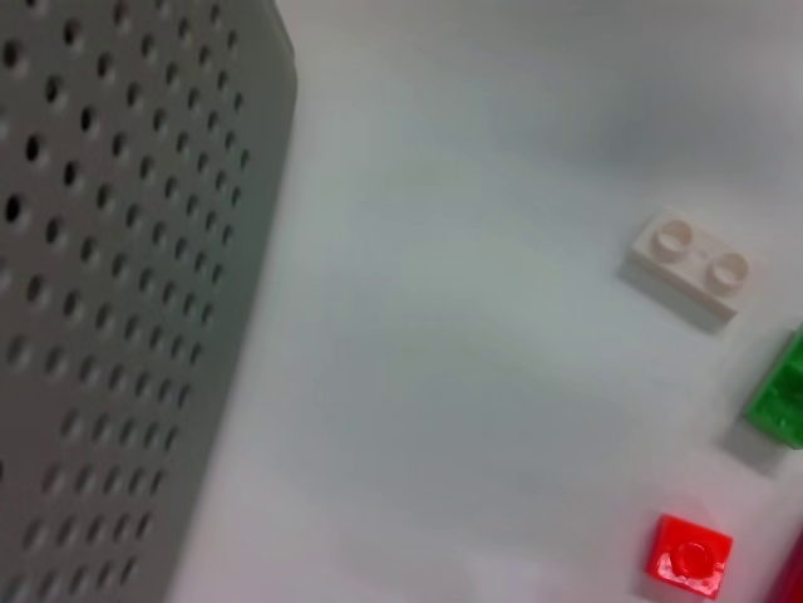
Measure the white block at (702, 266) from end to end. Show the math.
True size ≈ 3.1 cm
Endpoints: (646, 228), (748, 297)
Size in the image = √((748 - 646)² + (297 - 228)²) = 123 px
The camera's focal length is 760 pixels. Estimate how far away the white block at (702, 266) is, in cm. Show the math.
Distance from the camera = focal length × true size / size in the image = 760 × 3.1 / 123 = 19.2 cm
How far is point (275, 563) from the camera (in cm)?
20.8
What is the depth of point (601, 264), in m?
0.213
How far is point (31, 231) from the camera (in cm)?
12.3
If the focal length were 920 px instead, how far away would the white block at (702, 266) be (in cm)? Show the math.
Distance from the camera = focal length × true size / size in the image = 920 × 3.1 / 123 = 23.2 cm
